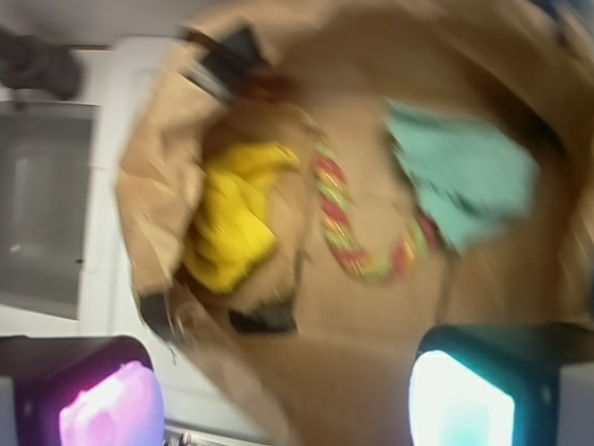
pixel (267,221) distance from lens: 10 inches.
depth to pixel (159,346): 10 inches.
measured depth of pixel (115,113): 11 inches.
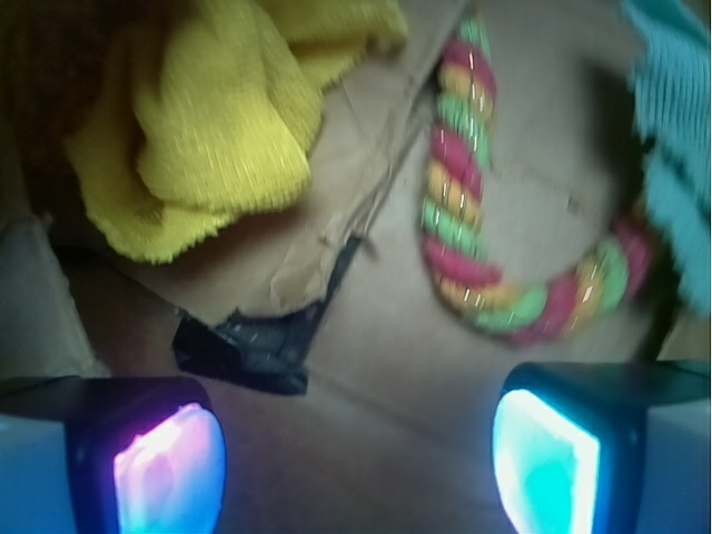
pixel (92,180) distance from lens: 4 inches.
depth to pixel (213,190): 4 inches.
measured depth of pixel (524,39): 5 inches.
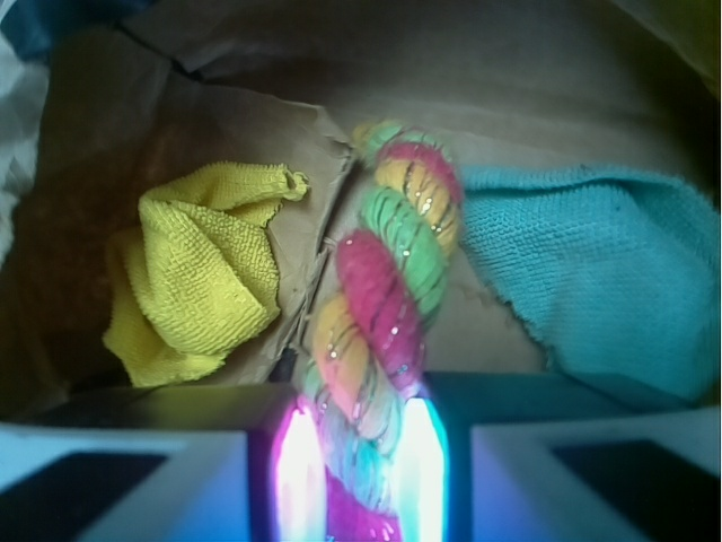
pixel (228,238) distance from lens: 6 inches.
depth to pixel (571,60): 5 inches.
measured depth of pixel (79,340): 6 inches.
